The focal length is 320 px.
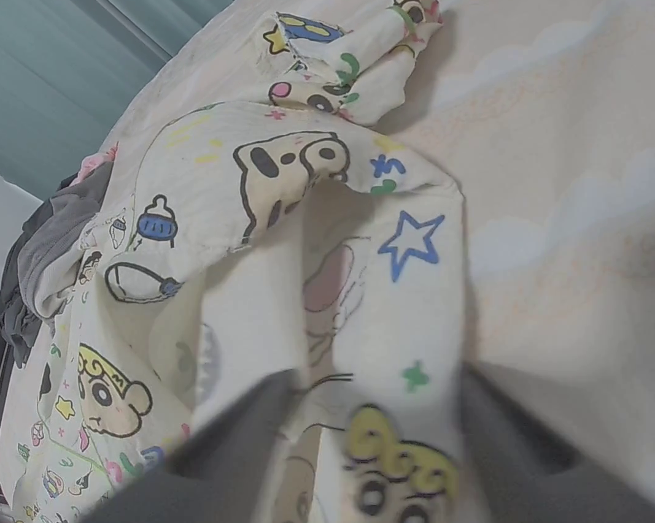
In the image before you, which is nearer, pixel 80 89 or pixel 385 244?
pixel 385 244

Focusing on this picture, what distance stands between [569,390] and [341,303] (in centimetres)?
7.2

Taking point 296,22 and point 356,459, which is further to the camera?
point 296,22

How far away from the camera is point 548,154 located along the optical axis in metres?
0.081

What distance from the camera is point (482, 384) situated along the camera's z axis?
0.247 feet

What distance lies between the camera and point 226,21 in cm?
65.6

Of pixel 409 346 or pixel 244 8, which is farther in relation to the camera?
pixel 244 8

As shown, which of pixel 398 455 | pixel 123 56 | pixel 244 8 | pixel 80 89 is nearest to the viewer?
pixel 398 455

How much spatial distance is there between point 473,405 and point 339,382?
3.8cm

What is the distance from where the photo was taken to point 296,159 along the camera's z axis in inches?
3.83

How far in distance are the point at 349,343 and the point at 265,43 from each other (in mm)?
183

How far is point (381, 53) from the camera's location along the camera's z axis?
102 mm

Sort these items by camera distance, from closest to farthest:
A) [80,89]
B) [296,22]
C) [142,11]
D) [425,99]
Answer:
[425,99] < [296,22] < [142,11] < [80,89]

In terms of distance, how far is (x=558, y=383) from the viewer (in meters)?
0.063

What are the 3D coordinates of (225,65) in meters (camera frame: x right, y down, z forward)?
(-0.138, -0.247, 0.354)

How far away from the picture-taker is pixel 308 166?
9.7cm

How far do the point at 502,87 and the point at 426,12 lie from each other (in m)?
0.048

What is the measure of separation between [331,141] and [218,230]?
4.7 cm

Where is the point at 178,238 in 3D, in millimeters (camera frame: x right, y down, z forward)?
(-50, -6, 103)

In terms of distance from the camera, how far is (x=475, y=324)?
0.082m

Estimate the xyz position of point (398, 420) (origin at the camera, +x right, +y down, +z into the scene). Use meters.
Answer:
(0.017, 0.042, 0.078)

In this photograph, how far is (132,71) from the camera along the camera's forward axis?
1262 millimetres

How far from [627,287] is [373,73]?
107 millimetres
